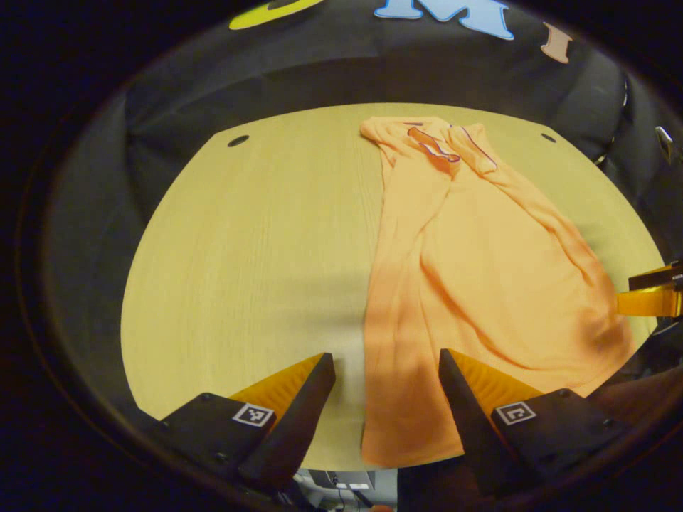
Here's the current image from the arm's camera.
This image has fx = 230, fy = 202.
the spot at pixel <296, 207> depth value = 0.266 meters
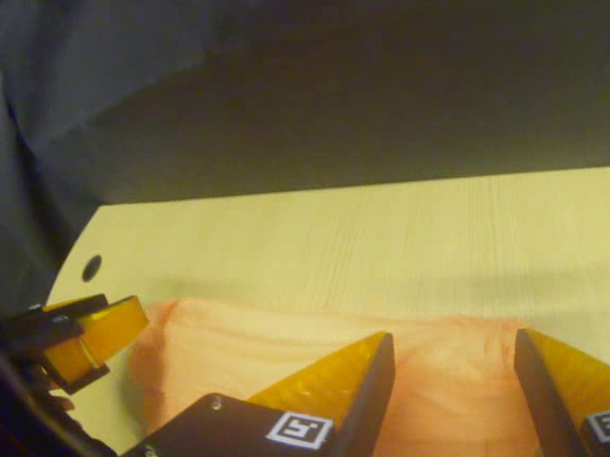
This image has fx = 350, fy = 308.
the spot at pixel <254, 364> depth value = 0.264 meters
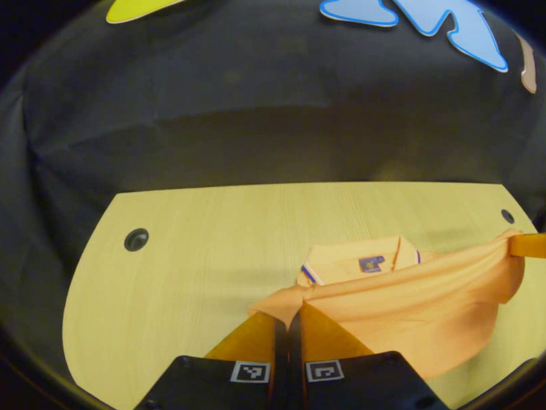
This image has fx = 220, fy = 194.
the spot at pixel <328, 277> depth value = 0.288 meters
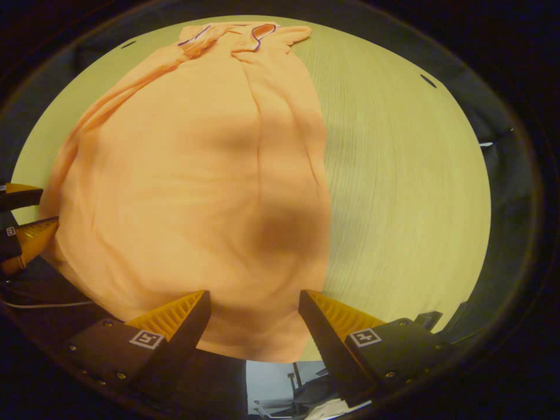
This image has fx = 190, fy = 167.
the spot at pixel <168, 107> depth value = 0.129 meters
